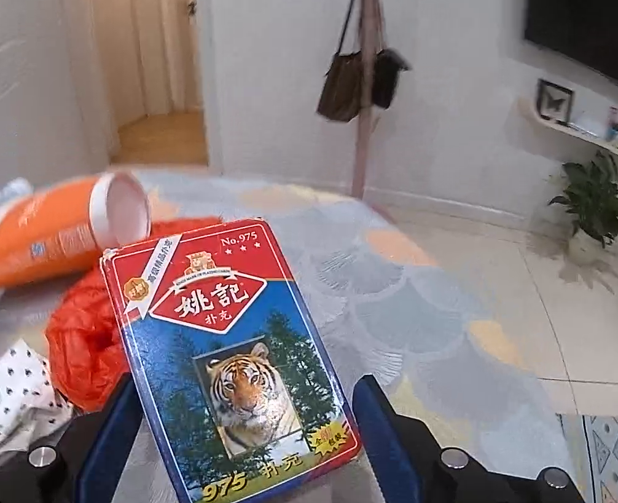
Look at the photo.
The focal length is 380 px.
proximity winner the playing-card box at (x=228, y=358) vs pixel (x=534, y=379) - the playing-card box at (x=228, y=358)
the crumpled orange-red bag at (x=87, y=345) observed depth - 137 millimetres
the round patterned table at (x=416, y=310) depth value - 201 millimetres
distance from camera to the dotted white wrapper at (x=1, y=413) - 124 millimetres
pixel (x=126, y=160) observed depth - 2105 millimetres
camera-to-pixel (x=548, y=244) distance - 1609 millimetres
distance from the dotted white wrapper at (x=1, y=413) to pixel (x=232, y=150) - 1684 millimetres
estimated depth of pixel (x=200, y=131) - 2441 millimetres
